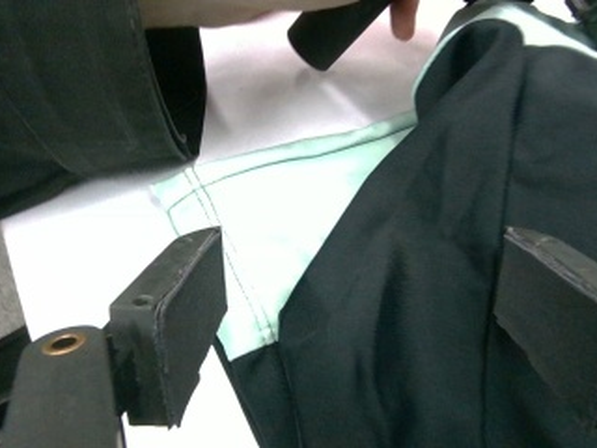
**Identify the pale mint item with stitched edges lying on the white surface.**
It is a piece of fabric, joined to a darker piece of cloth.

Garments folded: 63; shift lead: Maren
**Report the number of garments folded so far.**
63 garments

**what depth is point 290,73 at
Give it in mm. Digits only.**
188

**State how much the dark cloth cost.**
Can't tell from the photo.

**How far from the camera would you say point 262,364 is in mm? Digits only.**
116

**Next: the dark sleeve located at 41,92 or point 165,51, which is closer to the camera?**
dark sleeve located at 41,92

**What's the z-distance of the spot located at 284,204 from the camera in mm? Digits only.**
148

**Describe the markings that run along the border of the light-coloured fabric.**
Dark lines of stitching run along its border.

